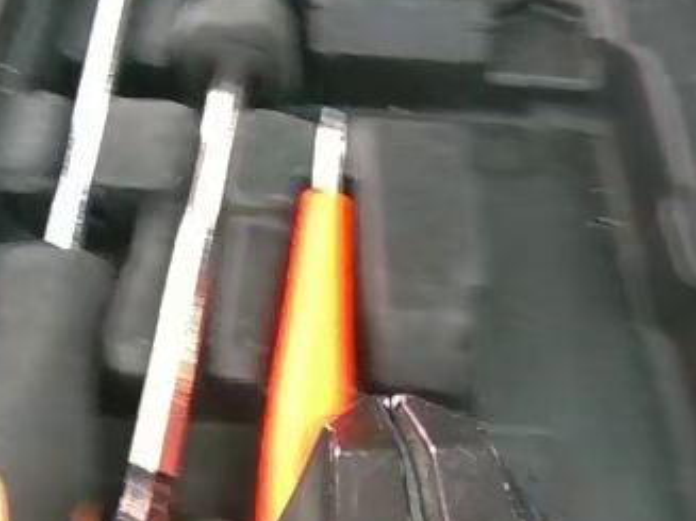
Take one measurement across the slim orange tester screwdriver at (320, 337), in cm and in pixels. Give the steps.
Real size ≈ 1.2 cm
Opposite edges: (277, 331), (357, 343)
Size in pixels = sqrt((357 - 277)^2 + (343 - 331)^2) = 81 px
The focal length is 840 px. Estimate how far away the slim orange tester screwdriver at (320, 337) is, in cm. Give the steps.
Distance = focal length * real size / size in pixels = 840 * 1.2 / 81 = 12.4 cm
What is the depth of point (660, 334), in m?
0.138
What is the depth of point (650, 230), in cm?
14.3
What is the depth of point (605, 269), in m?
0.146
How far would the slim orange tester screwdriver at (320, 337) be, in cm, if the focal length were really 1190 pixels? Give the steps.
Distance = focal length * real size / size in pixels = 1190 * 1.2 / 81 = 17.6 cm
